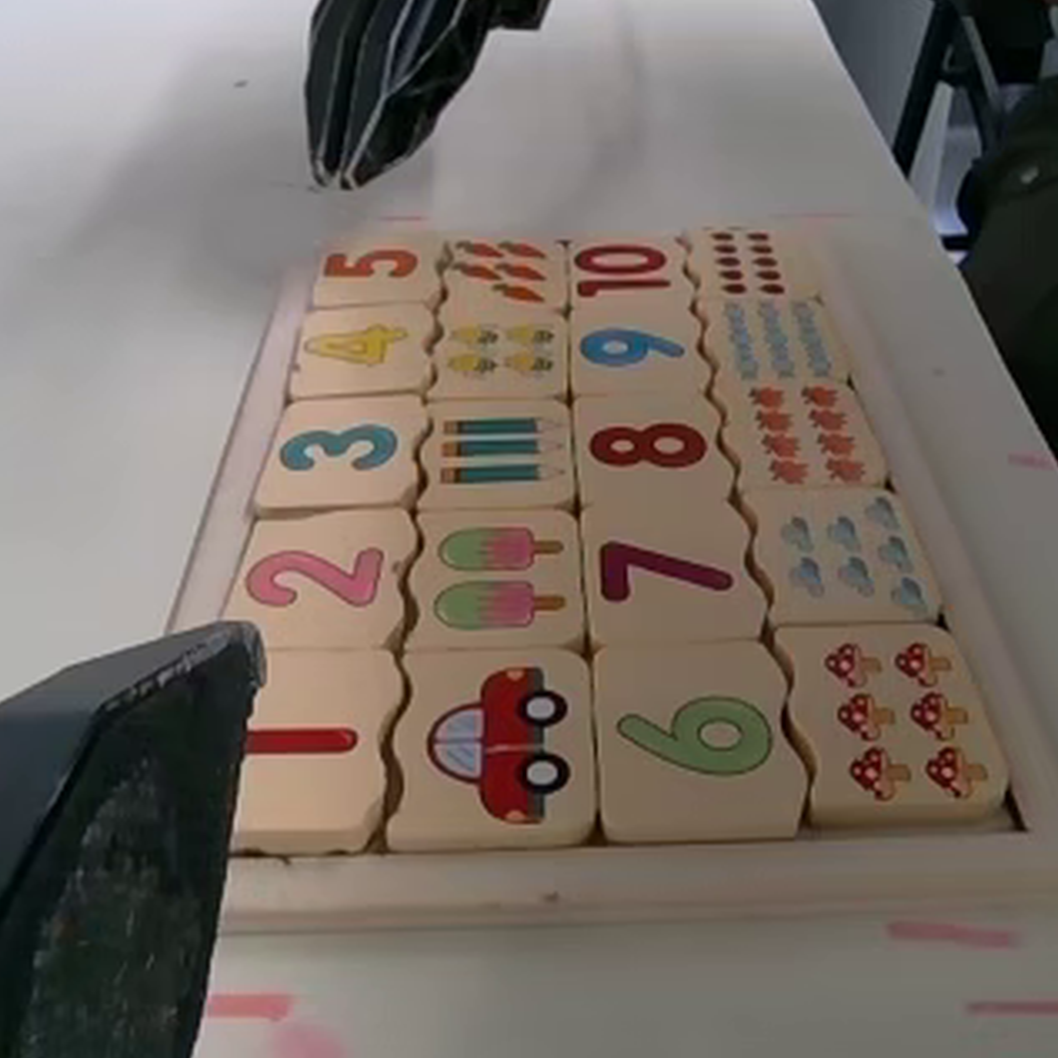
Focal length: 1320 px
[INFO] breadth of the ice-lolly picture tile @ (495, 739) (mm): 28
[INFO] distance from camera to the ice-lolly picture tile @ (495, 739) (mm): 187
